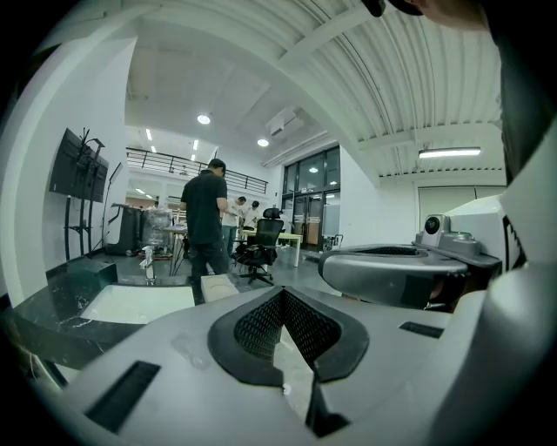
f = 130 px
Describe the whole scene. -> This is a wide fisheye view of a bright indoor workspace with white walls and a high ceiling. A person in dark clothes stands with their back to the camera, with other people and desks farther back. Grey equipment and a dark-edged counter fill much of the foreground.
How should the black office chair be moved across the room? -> Hold it by the backrest and roll it slowly on its base, keeping clear of people and equipment.
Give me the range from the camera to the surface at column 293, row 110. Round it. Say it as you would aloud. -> Three hundred ninety-six centimetres.
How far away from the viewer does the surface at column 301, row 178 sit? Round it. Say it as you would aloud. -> Six hundred two centimetres.
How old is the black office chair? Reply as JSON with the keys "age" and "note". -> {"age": null, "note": "The photo can't show how old the chair is."}
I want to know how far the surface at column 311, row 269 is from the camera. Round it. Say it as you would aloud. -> Two hundred eighty-five centimetres.
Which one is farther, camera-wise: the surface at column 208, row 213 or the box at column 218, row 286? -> The surface at column 208, row 213.
